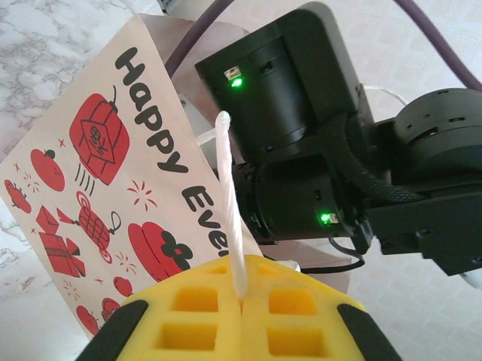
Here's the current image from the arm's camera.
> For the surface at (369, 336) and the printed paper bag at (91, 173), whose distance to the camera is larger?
the printed paper bag at (91, 173)
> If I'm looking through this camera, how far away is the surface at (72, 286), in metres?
0.276m
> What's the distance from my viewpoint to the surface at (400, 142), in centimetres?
14.3cm
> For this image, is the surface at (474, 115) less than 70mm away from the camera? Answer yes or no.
no
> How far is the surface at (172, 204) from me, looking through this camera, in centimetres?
15.6cm
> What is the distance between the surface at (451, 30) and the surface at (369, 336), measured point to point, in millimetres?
557mm
